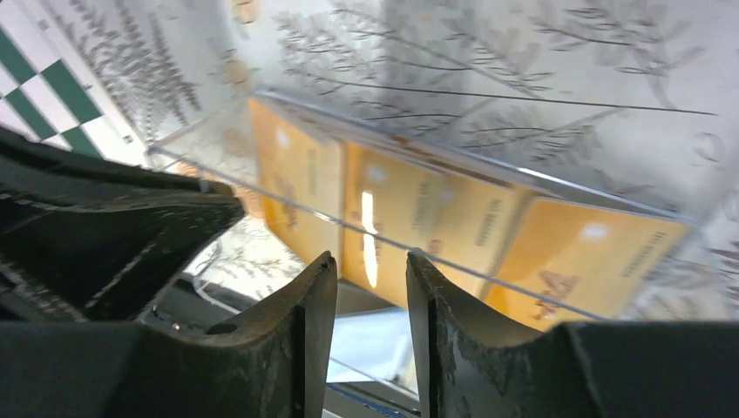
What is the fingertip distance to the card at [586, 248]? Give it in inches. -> 3.3
